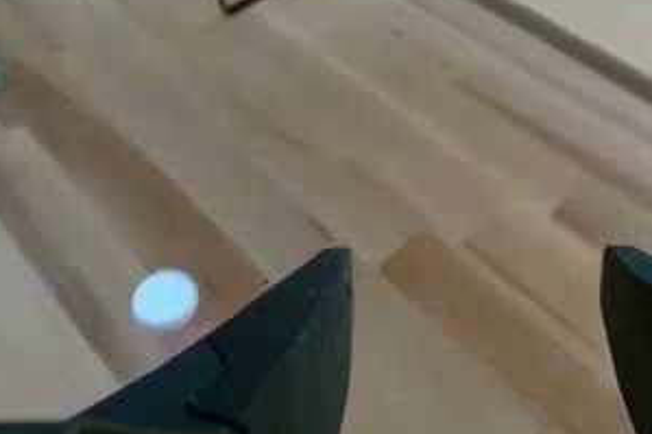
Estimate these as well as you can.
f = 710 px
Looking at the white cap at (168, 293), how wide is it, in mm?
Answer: 28 millimeters
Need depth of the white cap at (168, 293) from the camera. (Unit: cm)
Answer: 30 centimeters
